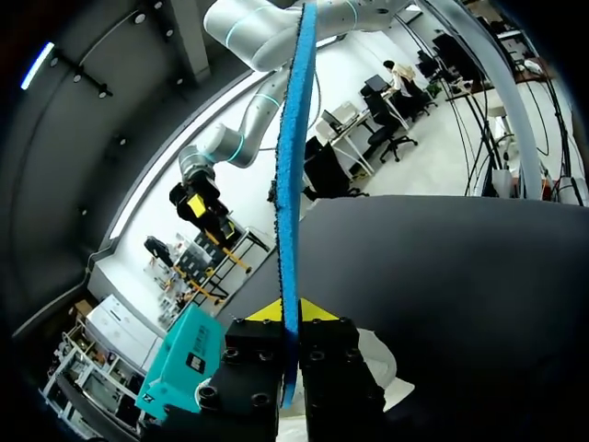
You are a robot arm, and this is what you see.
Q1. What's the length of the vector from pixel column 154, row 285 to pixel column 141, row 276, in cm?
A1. about 33.4 centimeters

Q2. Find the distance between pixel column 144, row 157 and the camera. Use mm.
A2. about 2327 millimeters

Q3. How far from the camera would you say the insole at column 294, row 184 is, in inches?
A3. about 2.6 inches

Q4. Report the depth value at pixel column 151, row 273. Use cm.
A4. about 285.9 centimeters

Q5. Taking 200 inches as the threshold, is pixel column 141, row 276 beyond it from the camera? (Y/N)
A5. N

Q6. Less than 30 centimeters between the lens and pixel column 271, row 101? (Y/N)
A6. N

